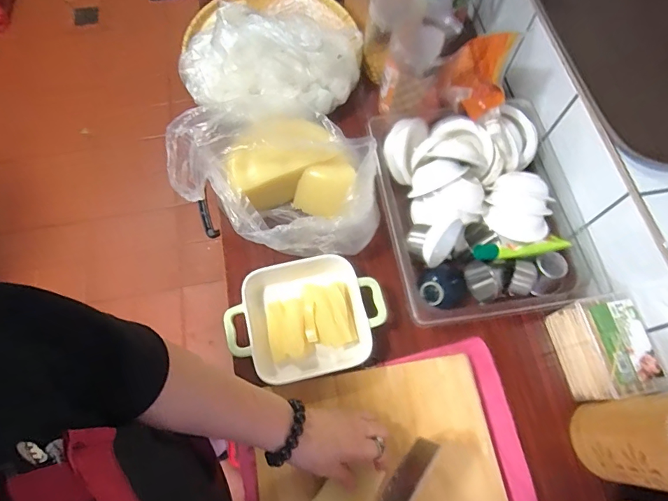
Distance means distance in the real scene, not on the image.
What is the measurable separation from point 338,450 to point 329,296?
0.186m

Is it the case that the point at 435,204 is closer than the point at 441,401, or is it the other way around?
the point at 441,401

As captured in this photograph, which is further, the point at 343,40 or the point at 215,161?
the point at 343,40

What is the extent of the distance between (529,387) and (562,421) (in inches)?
2.09

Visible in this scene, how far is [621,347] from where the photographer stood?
0.473m

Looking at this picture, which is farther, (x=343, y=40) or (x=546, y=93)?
(x=343, y=40)

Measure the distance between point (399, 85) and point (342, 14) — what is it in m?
0.211

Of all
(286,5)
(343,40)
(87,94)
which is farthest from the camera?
(87,94)

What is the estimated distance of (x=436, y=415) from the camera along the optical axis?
51.6cm

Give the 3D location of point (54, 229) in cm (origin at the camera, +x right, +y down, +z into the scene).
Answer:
(-81.4, -6.2, 122.5)

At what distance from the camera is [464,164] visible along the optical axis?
568mm

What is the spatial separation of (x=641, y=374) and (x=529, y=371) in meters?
0.127

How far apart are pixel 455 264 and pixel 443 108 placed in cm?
23.9

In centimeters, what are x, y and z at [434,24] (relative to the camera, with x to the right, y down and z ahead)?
(14.2, -32.3, 60.6)

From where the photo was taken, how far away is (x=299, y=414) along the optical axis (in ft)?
1.398

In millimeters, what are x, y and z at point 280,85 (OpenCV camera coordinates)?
(-78, -236, 605)

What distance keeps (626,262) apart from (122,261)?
4.109ft

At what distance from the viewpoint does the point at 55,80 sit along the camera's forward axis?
152.1 cm

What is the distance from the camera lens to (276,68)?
605 millimetres

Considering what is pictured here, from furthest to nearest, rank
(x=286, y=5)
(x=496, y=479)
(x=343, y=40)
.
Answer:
(x=286, y=5), (x=343, y=40), (x=496, y=479)

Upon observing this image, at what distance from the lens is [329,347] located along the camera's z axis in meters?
0.538

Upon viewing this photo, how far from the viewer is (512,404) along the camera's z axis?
57.5 centimetres

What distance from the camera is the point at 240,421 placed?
38.8cm
